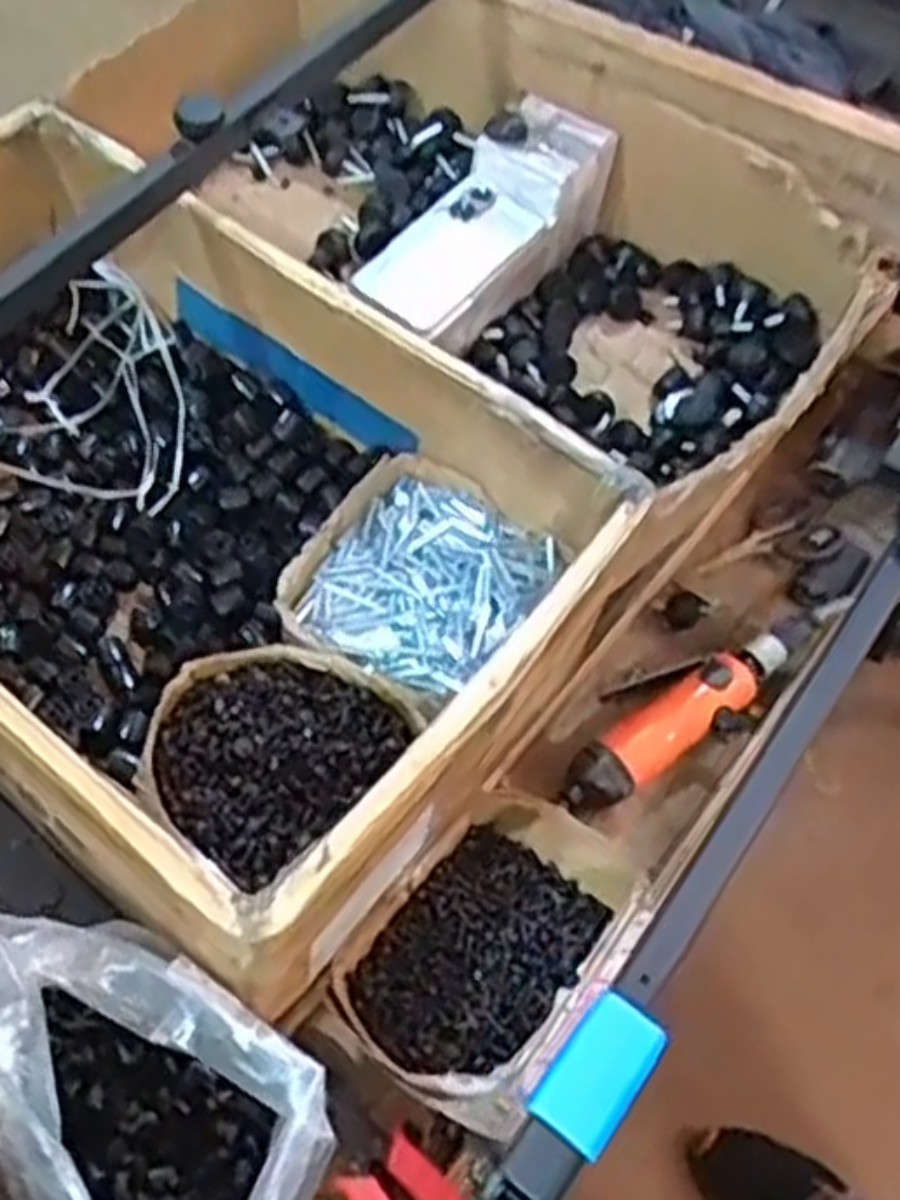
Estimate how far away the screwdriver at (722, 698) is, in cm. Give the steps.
Opposite edges: (566, 807), (849, 595)
True size parallel to the image plane ≈ 24.1 cm
Size in the image = √((849 − 566)² + (807 − 595)²) = 354 px
Focal length ≈ 1190 px
Distance from the camera = focal length × true size / size in the image = 1190 × 24.1 / 354 = 81.0 cm
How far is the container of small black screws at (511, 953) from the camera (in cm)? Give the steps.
Opposite edges: (581, 821), (409, 1096)
True size parallel to the image plane ≈ 18.0 cm
Size in the image = √((581 − 409)² + (1096 − 821)²) = 324 px
Distance from the camera = focal length × true size / size in the image = 1190 × 18.0 / 324 = 66.1 cm
